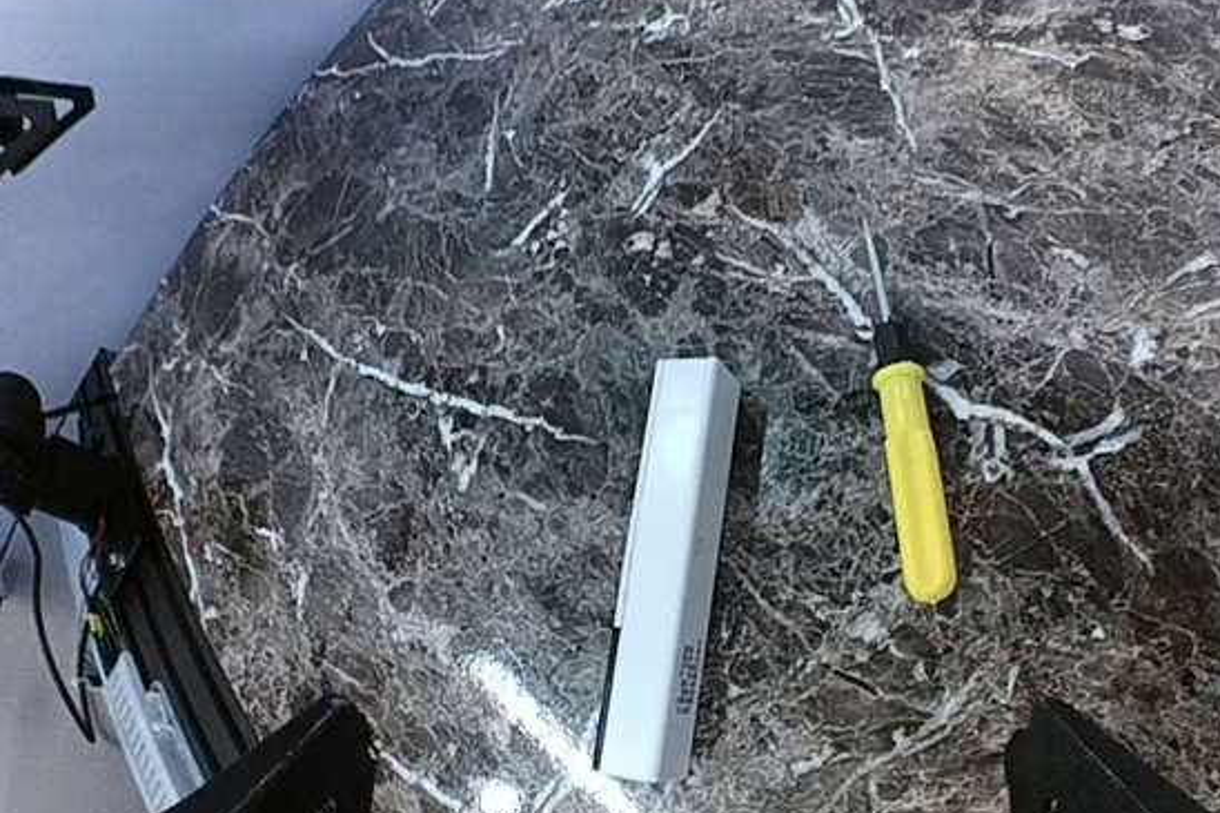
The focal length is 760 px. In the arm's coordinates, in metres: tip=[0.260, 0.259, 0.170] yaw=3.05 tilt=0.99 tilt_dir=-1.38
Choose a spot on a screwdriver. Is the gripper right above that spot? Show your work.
Screwdriver: pixel (913, 462)
Going straight down, the gripper lands at: (887, 733)
Gap right in the image ≈ 0.019 m
Gap up in the image ≈ 0.087 m
Image right, in the arm's axes = (cos(yaw), sin(yaw)) = (cos(3.05), sin(3.05)) = (-0.996, 0.091)
Image up, in the arm's axes = (-sin(yaw), cos(yaw)) = (-0.091, -0.996)
Move = gap right * image right + gap up * image up = 0.019 * (-0.996, 0.091) + 0.087 * (-0.091, -0.996) = (-0.027, -0.085) m
Goal = tip + move = (0.260, 0.259) + (-0.027, -0.085) = (0.233, 0.174) m
Length of the move = sqrt((-0.027)^2 + (-0.085)^2) = 0.089 m
Lined up (within 0.02 m)? 0.089 >= 0.02, so no
